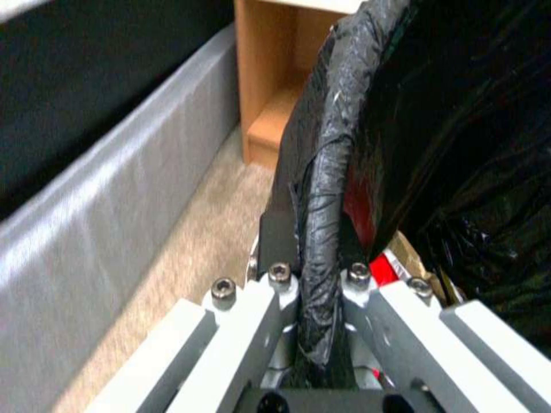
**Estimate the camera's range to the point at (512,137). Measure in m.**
It's 0.185m away.

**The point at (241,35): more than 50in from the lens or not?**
No

